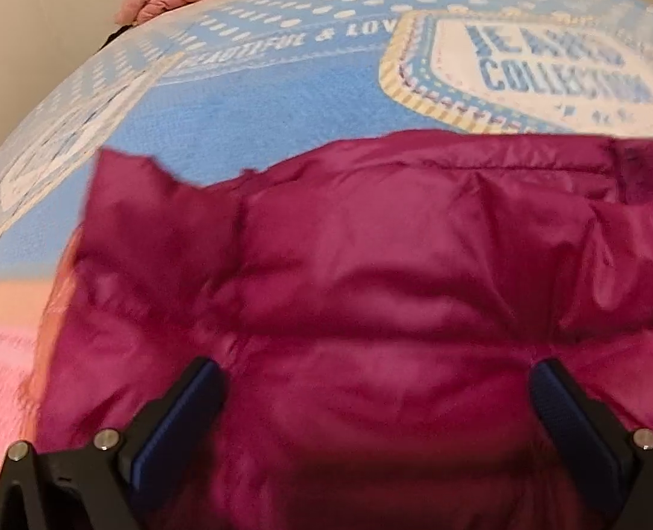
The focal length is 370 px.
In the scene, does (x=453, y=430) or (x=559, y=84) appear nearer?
(x=453, y=430)

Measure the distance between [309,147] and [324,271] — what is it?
0.131 meters

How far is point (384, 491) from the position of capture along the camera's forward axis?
89 millimetres

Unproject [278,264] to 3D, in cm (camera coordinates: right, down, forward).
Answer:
(-1.6, 0.0, 12.4)

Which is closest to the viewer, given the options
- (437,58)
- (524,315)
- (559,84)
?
(524,315)

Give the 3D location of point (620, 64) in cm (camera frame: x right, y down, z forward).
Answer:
(28.1, -19.9, 23.4)

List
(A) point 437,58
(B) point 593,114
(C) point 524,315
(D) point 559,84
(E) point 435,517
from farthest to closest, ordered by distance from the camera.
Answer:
(A) point 437,58 > (D) point 559,84 > (B) point 593,114 > (C) point 524,315 > (E) point 435,517

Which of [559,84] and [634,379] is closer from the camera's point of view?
[634,379]

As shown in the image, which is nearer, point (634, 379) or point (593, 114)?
point (634, 379)

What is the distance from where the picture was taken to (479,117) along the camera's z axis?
0.214 m

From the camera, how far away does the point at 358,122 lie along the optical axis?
0.230 meters

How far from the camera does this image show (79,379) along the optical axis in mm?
107

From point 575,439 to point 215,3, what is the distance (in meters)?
0.986

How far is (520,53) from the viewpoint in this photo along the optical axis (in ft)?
0.864

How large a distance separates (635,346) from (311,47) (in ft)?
1.228

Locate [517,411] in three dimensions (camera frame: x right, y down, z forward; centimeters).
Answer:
(5.6, 4.5, 9.4)

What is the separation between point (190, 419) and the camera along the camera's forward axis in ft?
0.288

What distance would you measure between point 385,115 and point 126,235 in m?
0.179

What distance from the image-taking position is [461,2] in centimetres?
38.2

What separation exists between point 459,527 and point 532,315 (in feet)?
0.227

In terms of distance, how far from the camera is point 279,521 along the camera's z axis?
8.9cm

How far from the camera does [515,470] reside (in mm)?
84

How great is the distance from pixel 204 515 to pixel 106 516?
0.059 meters
